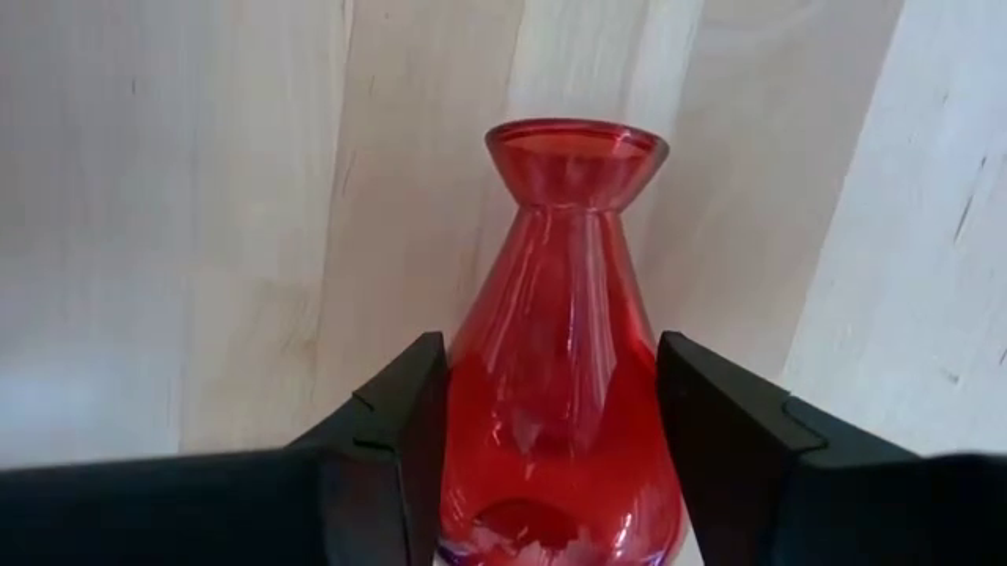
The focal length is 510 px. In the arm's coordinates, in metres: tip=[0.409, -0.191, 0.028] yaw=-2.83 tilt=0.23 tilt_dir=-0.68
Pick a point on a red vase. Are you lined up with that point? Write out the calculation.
Red vase: at (560, 496)
Going straight down, the gripper lands at: (551, 366)
Gap right in the picture ≈ 0.003 m
Gap up in the picture ≈ -0.021 m
Picture right, in the arm's axes = (cos(yaw), sin(yaw)) = (cos(-2.83), sin(-2.83)) = (-0.952, -0.307)
Picture up, in the arm's axes = (-sin(yaw), cos(yaw)) = (0.307, -0.952)
Move = gap right × picture right + gap up × picture up = 0.003 × (-0.952, -0.307) + (-0.021) × (0.307, -0.952) = (-0.009, 0.019) m
New position = tip + move = (0.409, -0.191) + (-0.009, 0.019) = (0.400, -0.172) m
Length of the move = √((-0.009)² + 0.019²) = 0.021 m
Lined up (within 0.02 m)? 0.021 ≥ 0.02, so no
